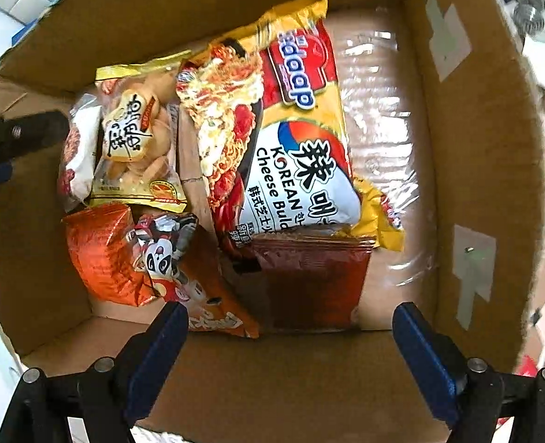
camera-nearest of the spot at pixel 329,409 and the spot at pixel 210,202:
The spot at pixel 329,409
distance from camera to the spot at pixel 448,0:
92 mm
depth at the spot at pixel 245,193:
164 mm
camera depth of the spot at pixel 274,218:
165 mm
dist the spot at pixel 274,218 to the spot at pixel 329,409:
111 mm
